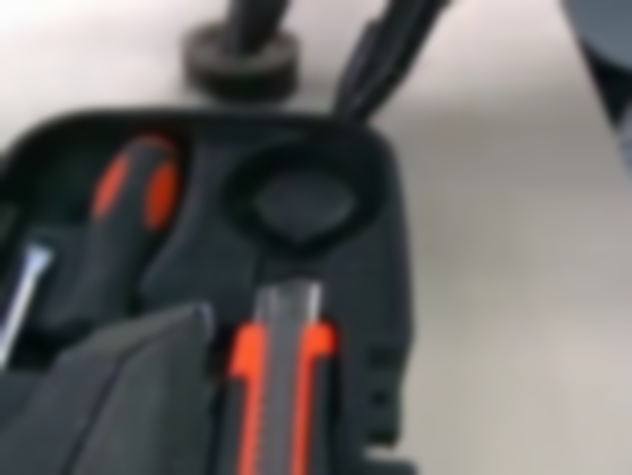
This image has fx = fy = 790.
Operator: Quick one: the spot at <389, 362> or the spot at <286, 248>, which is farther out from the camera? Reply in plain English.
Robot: The spot at <286, 248> is further away.
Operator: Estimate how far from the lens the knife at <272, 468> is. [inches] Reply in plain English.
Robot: About 7.8 in from the camera.
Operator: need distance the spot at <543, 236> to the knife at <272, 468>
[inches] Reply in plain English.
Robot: approx 5.2 in
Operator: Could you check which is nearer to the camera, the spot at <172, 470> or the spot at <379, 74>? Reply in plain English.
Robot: The spot at <172, 470> is nearer.
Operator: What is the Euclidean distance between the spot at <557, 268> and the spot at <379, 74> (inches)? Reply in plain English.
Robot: They're about 3.9 in apart.
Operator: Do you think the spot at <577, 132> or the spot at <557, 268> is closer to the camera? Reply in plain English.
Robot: The closer one is the spot at <557, 268>.
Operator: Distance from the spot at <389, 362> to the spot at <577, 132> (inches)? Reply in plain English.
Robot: ~5.9 in
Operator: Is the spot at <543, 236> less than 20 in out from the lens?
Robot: Yes.
